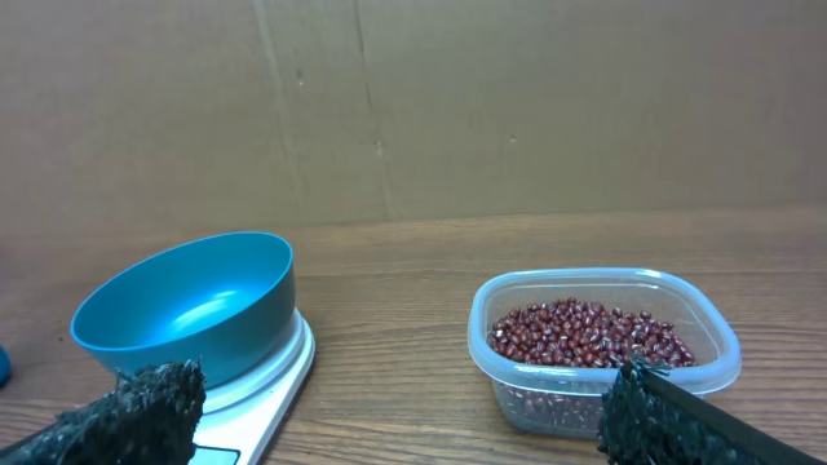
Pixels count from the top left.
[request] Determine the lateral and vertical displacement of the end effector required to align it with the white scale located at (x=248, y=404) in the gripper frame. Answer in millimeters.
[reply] It's 123 mm left and 180 mm down in the gripper's frame.
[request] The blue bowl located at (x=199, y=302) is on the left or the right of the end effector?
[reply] left
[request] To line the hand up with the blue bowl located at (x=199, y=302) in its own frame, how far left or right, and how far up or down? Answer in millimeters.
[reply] In the gripper's own frame, pointing the fingers straight at the blue bowl located at (x=199, y=302) calls for a shift of 208 mm left and 163 mm down.
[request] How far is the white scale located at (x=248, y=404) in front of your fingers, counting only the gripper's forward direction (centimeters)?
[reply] I'd say 16.0 cm.
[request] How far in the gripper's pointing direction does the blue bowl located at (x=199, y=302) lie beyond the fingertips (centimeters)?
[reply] Close to 26.9 cm.
